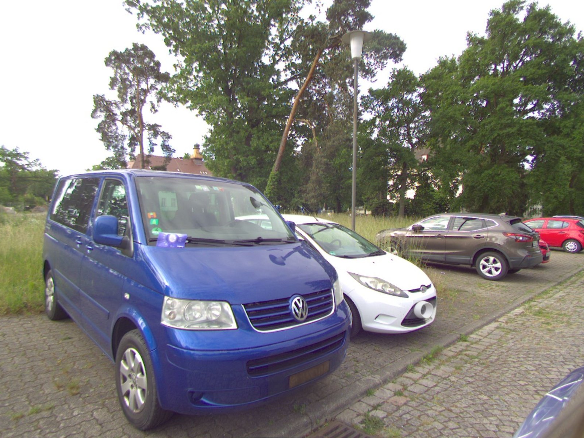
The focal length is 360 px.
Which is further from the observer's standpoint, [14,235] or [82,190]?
[14,235]

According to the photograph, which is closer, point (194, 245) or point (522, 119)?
point (194, 245)

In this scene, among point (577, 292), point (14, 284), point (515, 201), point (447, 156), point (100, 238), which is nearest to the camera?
point (100, 238)

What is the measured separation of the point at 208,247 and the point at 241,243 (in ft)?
1.19

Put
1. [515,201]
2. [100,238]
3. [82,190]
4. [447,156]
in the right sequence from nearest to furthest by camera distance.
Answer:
[100,238] < [82,190] < [447,156] < [515,201]

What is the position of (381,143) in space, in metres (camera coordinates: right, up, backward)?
(9.41, 7.67, -39.10)

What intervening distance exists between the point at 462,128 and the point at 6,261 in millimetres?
51927

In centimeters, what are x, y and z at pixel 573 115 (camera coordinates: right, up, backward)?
(3251, 1164, -4443)

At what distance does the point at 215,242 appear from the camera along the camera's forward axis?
2.90 meters

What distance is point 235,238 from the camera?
302 cm

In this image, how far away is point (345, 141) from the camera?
3239cm

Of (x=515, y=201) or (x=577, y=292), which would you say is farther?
(x=515, y=201)

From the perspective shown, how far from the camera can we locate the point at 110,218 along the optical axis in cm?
274

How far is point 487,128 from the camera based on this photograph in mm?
45229

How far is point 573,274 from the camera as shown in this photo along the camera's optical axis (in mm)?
10215

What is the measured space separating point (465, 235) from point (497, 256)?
2.73 feet

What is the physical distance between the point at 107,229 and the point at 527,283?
921cm

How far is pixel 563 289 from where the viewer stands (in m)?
8.38

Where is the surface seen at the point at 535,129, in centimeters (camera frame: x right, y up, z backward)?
(2617, 932, -4110)

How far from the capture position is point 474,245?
949cm

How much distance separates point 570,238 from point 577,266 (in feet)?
21.1

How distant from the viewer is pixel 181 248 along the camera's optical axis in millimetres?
2623

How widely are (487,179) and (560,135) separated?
8197 millimetres
